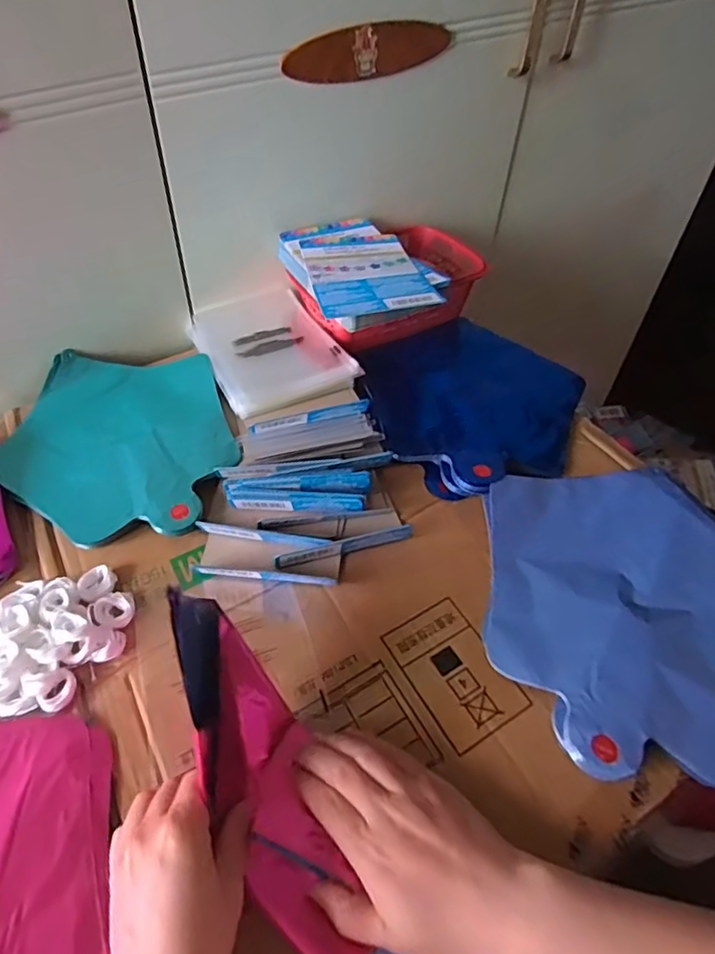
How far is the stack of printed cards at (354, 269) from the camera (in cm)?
61.8
